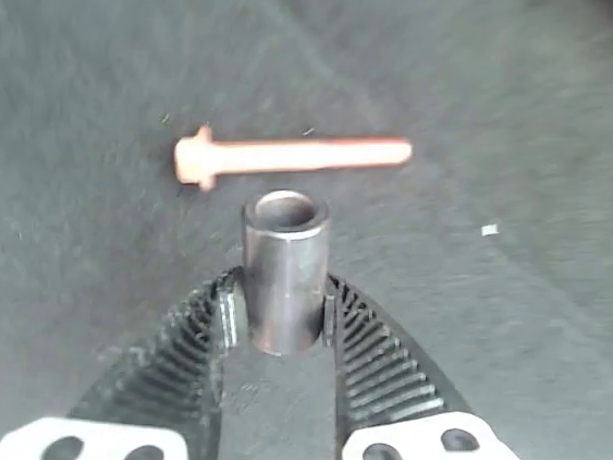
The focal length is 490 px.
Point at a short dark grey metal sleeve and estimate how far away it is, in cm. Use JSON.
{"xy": [268, 269], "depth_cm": 10.5}
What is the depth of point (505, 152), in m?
0.180
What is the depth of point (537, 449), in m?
0.250
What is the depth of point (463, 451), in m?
0.077
